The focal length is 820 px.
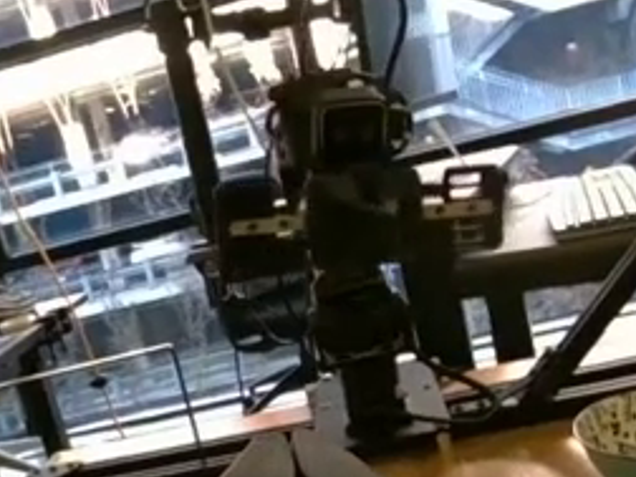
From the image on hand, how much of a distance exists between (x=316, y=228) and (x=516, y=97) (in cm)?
279.6

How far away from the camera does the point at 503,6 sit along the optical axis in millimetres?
3160

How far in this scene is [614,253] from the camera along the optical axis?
1.069m

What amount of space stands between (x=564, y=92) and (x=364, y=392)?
2679 mm

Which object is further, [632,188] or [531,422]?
[632,188]

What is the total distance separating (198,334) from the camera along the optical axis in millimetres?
3221

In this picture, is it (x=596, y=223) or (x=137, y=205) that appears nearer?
(x=596, y=223)

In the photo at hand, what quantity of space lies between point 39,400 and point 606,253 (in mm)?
1769

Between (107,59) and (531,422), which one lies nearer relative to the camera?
(531,422)

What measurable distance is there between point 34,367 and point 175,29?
52.55 inches

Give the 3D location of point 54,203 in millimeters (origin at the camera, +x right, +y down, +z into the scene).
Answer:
(-1067, -143, 3214)

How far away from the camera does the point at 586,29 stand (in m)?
3.181

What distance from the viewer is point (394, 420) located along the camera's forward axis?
74.8cm

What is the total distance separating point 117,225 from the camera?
127.06 inches

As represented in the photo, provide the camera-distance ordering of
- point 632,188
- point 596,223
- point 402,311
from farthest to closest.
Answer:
1. point 632,188
2. point 596,223
3. point 402,311

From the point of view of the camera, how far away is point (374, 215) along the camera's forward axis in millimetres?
543

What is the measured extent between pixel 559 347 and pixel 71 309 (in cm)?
181.0

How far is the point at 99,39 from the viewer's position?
10.226 feet

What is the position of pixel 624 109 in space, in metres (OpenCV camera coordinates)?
(1.106, -0.459, 3.205)

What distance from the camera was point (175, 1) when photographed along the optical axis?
51.79 inches

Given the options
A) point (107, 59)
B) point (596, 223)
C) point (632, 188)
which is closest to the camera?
point (596, 223)

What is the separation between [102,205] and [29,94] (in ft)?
1.686

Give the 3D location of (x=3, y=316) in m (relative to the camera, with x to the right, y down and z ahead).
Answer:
(-0.893, 0.219, 2.214)
